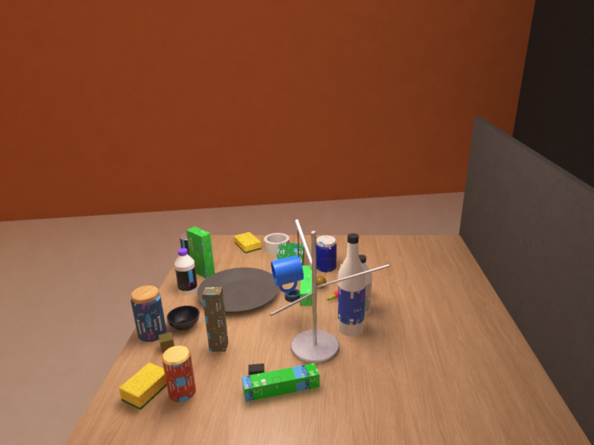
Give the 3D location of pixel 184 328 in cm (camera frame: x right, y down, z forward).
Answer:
(-32.5, 30.6, 131.9)

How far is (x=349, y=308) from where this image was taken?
126.2 centimetres

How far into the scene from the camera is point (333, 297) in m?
1.464

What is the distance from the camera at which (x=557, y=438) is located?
972 millimetres

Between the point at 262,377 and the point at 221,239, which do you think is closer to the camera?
the point at 262,377

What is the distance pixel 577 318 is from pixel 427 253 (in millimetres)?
751

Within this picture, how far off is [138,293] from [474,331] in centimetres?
95.5

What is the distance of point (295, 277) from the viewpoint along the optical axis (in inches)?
50.33

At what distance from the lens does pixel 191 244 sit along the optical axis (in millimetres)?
1603

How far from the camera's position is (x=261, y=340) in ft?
4.243

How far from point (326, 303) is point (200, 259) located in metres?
0.473

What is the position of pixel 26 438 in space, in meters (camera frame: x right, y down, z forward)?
(-1.250, 1.000, 2.108)

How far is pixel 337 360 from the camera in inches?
47.73

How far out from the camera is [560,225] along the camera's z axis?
1077 millimetres

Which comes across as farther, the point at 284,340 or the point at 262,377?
the point at 284,340

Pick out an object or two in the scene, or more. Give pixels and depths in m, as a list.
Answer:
- bottle (185, 273): 1.487 m
- box (280, 382): 1.089 m
- mug (287, 272): 1.268 m
- bowl (183, 317): 1.389 m

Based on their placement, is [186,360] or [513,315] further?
[513,315]

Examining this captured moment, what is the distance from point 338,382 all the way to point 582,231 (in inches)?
25.87
